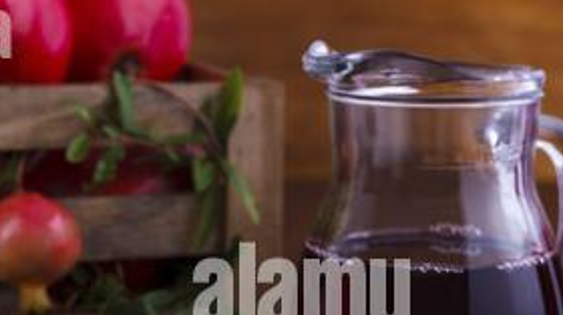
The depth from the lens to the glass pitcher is 38.4 inches.
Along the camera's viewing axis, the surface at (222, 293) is 45.4 inches out.
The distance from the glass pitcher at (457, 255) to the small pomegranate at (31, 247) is 7.9 inches.
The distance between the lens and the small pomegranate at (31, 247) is 43.0 inches.
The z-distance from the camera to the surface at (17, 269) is 43.4 inches.
